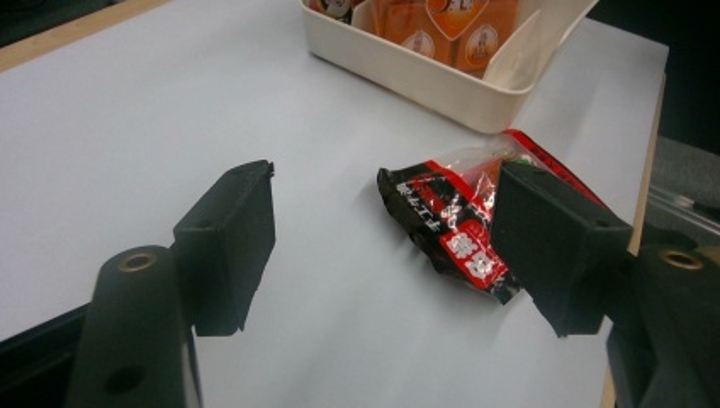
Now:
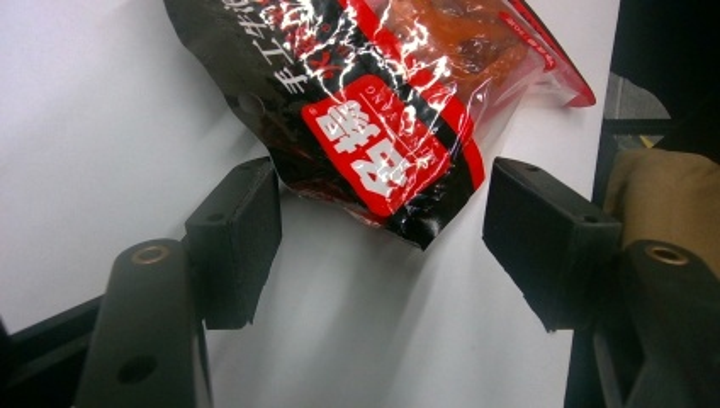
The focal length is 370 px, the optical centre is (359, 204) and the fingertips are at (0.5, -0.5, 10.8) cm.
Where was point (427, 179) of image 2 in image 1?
[504, 270]
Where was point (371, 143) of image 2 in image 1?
[473, 253]
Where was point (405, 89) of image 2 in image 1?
[489, 225]
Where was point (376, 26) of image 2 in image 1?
[473, 195]
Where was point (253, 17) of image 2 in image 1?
[413, 196]
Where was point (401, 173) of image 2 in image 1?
[490, 267]
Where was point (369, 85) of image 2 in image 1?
[470, 224]
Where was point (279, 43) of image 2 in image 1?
[426, 207]
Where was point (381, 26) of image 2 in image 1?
[475, 195]
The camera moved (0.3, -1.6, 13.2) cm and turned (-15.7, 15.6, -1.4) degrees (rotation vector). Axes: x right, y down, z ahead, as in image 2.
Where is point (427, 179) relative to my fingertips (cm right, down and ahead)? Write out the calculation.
Match in image 1: (504, 270)
Lens distortion: small
Without the rotation = (504, 270) rotated by (15.7, -15.6, 1.4) degrees = (395, 168)
Shift in x = 395 - 427 = -32 px
Pixels from centre = 395 - 359 = 36 px
Depth = (focal length * move right - pixels from centre * move ahead) / shift = (370 * 0.3 - 36 * 13.2) / (-32) = (111 - 475.2) / (-32) = -364.2 / (-32) = 11.4 cm
Right of the camera = (x - centre x) * depth / focal length = (427 - 359) * 11.4 / 370 = 2.1 cm
Down from the camera = (y - centre y) * depth / focal length = (179 - 204) * 11.4 / 370 = -0.8 cm
From the fingertips = (right, down, depth) - fingertips = (2.1, -0.8, 11.4) - (0.5, -0.5, 10.8) = (1.6, -0.3, 0.6) cm
Is that point where the fingertips would close? maybe
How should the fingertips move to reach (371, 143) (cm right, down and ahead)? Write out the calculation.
Match in image 1: (473, 253)
Lens distortion: small
Without the rotation = (473, 253) rotated by (15.7, -15.6, 1.4) degrees = (368, 152)
Shift in y = 152 - 143 = 9 px, too small to triangulate
Depth: about 11.3 cm
Right of the camera = (x - centre x) * depth / focal length = (371 - 359) * 11.3 / 370 = 0.4 cm
Down from the camera = (y - centre y) * depth / focal length = (143 - 204) * 11.3 / 370 = -1.9 cm
From the fingertips = (right, down, depth) - fingertips = (0.4, -1.9, 11.3) - (0.5, -0.5, 10.8) = (-0.1, -1.4, 0.5) cm
Is that point where the fingertips would close? maybe
